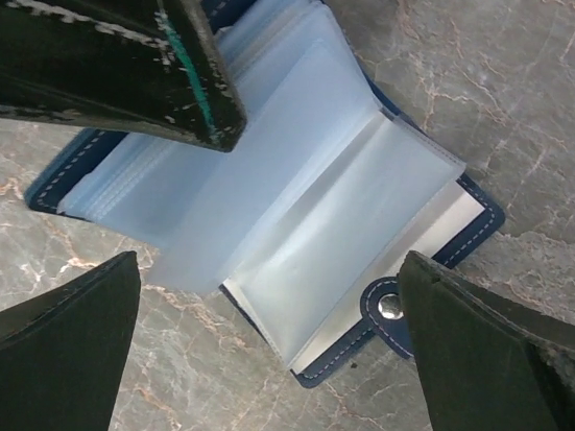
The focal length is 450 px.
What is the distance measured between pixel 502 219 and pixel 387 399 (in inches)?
3.37

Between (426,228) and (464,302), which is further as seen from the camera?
(426,228)

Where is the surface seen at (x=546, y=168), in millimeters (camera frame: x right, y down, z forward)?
(99, -18, 174)

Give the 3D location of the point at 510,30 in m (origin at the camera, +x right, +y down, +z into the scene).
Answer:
(0.085, -0.071, 0.173)

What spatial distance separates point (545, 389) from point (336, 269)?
10.2cm

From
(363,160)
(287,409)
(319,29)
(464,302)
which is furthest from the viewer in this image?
(287,409)

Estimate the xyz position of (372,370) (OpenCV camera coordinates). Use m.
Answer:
(0.035, 0.064, 0.188)

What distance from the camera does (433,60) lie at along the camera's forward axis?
177 millimetres

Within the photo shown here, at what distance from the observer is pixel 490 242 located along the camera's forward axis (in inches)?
7.02

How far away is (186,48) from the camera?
10.5 cm

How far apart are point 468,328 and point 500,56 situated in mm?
121

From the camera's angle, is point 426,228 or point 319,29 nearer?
point 319,29

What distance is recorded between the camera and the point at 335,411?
7.51 inches

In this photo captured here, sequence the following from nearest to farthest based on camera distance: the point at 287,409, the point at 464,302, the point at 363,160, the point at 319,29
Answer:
1. the point at 464,302
2. the point at 319,29
3. the point at 363,160
4. the point at 287,409

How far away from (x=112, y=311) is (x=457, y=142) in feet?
0.46

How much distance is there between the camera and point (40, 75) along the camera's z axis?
3.72 inches

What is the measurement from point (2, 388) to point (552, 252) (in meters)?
0.18

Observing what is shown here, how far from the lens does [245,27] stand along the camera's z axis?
4.93 inches

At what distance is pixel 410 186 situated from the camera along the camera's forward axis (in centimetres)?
16.5

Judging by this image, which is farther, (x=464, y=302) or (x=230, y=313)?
(x=230, y=313)

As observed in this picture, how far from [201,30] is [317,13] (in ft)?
0.13

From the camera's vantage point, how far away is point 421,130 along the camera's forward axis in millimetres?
179

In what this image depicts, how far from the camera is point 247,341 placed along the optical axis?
19.4cm
